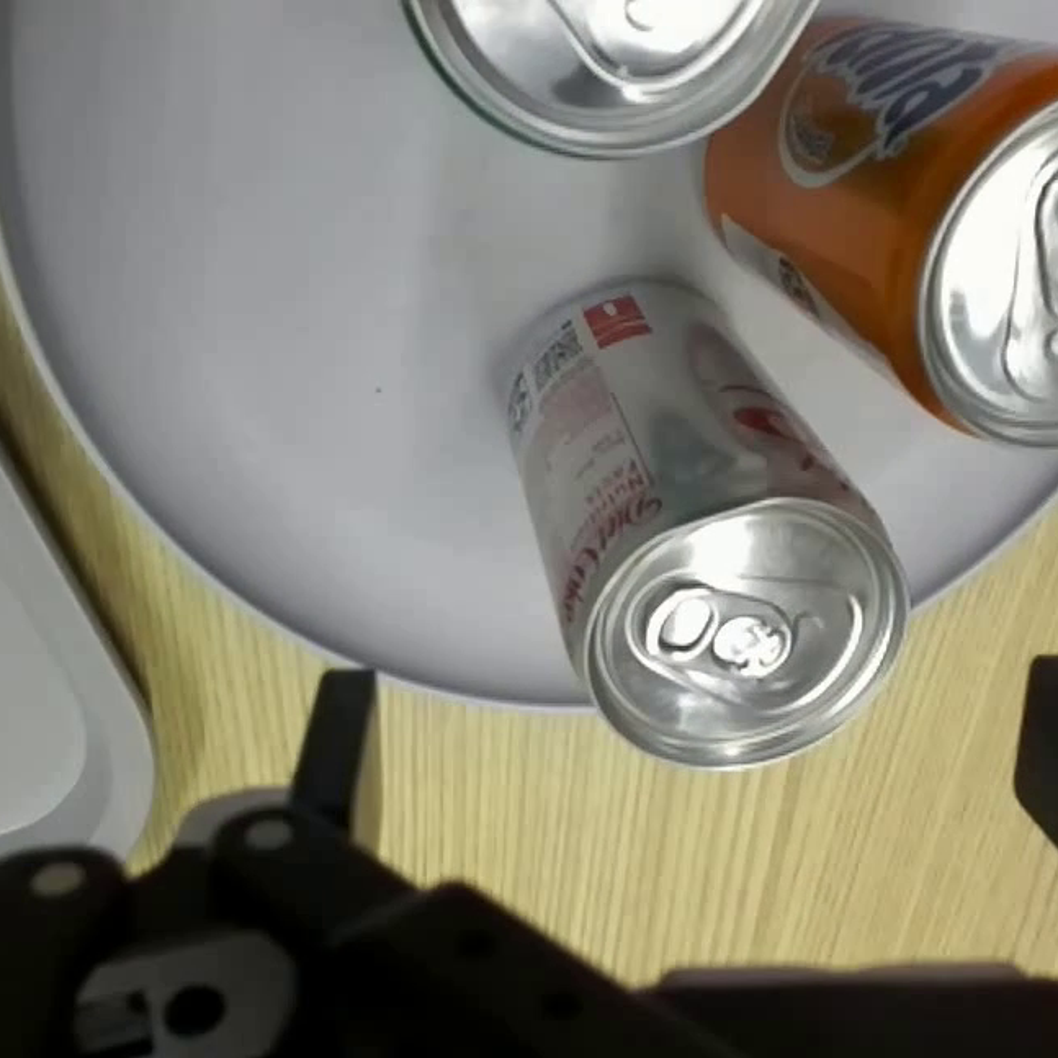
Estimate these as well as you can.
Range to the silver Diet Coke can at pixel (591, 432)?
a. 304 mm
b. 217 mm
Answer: b
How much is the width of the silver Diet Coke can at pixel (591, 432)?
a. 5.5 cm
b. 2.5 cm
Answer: a
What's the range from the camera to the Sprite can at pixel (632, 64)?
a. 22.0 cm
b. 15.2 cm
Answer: b
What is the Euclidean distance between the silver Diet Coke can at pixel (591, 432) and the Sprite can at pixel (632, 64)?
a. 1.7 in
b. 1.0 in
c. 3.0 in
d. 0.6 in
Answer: c
